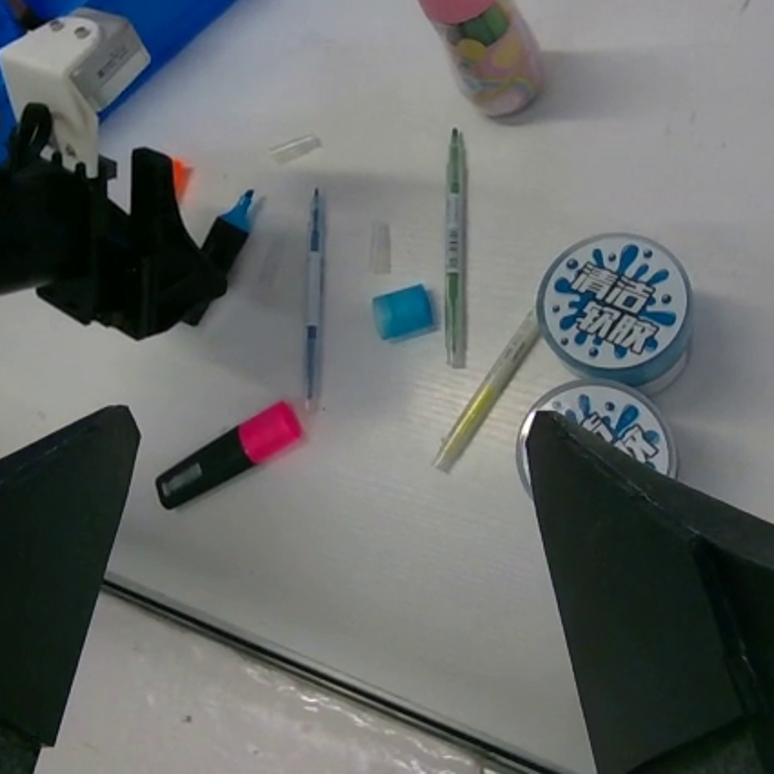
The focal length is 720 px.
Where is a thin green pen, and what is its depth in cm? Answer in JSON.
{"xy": [455, 175], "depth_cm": 42.0}
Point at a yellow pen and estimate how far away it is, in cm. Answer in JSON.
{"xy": [471, 427], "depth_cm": 38.2}
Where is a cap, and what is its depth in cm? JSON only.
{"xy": [402, 311], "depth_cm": 40.6}
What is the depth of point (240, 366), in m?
0.459
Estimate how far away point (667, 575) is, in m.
0.081
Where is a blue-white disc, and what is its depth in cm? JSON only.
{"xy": [616, 293], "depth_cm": 30.1}
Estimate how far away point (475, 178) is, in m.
0.418
